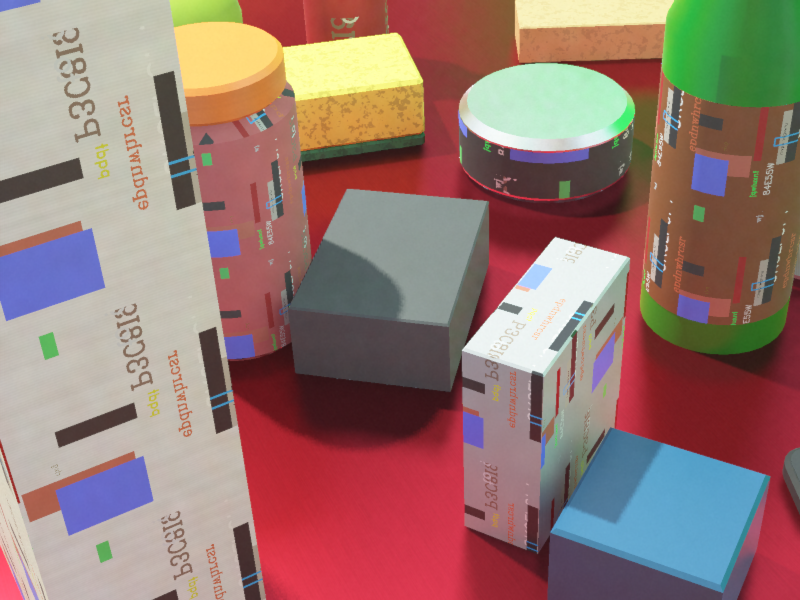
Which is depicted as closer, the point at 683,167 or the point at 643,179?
the point at 683,167

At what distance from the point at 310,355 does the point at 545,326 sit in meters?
0.131

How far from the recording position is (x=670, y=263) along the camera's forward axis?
0.493 metres

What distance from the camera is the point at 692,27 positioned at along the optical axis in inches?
17.24

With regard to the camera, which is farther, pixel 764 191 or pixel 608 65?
pixel 608 65

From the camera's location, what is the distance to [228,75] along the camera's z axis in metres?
0.446

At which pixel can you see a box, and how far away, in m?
[589,30], 0.705 m

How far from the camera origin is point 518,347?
1.274 feet

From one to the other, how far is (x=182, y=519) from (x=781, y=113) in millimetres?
263

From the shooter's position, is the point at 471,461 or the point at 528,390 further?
the point at 471,461

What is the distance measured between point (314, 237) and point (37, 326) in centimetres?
34.1

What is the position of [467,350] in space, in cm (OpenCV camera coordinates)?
(2.1, 1.6, 38.9)

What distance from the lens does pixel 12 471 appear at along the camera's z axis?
0.262 meters

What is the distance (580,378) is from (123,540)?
0.580 feet

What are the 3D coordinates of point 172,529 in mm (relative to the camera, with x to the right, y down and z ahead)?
(-53, 54, 294)

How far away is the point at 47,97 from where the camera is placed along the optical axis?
22.4 centimetres

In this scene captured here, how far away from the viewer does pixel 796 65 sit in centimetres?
43.1

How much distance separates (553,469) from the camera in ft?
1.358
